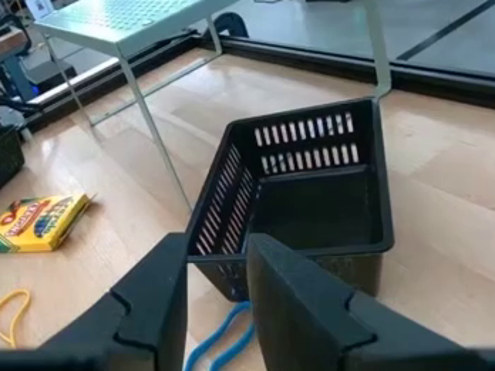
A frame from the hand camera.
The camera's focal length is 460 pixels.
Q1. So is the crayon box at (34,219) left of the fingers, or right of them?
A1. left

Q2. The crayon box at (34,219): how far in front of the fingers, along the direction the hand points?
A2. 310 mm

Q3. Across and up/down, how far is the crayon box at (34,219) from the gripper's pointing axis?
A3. left: 151 mm / down: 142 mm

